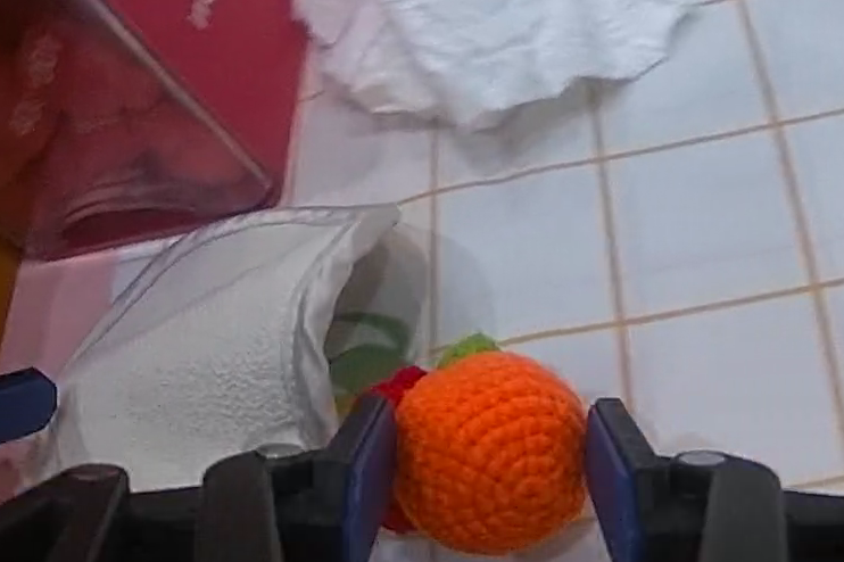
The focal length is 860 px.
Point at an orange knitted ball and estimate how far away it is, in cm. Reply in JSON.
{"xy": [490, 432], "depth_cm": 13.7}
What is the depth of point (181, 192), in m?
0.256
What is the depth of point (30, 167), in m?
0.243
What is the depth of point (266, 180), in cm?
25.6
